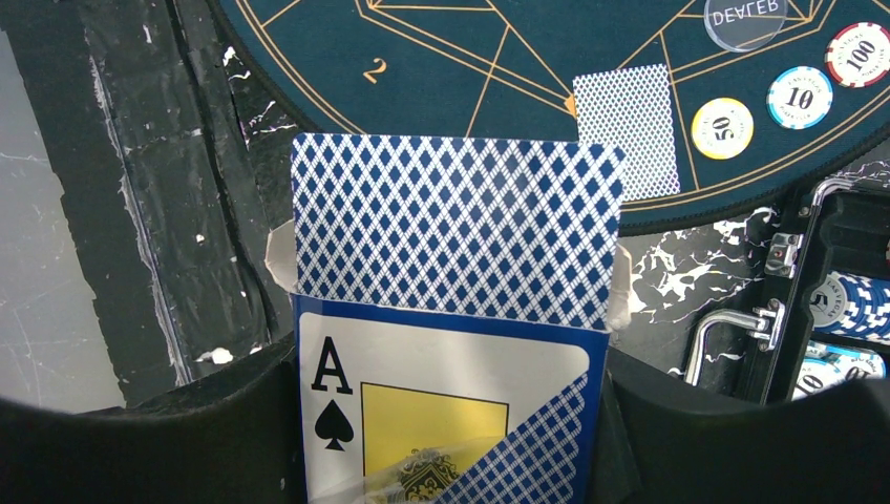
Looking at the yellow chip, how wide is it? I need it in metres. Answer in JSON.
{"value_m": 0.040}
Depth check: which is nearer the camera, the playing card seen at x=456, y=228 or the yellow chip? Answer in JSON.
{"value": "playing card"}
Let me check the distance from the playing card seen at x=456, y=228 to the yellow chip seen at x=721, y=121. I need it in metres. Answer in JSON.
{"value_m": 0.298}
